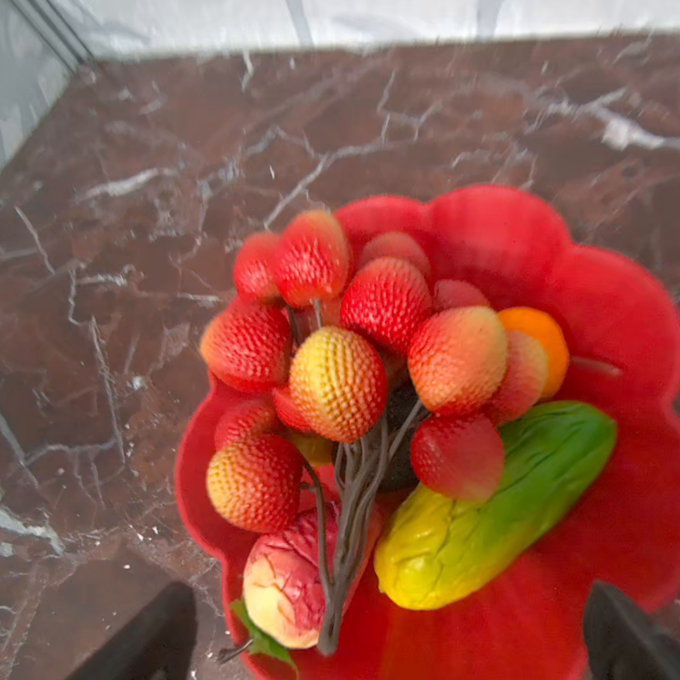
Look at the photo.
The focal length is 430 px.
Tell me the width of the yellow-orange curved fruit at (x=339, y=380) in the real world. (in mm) 34 millimeters
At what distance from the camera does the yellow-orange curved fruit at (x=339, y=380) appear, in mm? 151 millimeters
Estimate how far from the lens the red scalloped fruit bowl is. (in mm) 174 millimeters
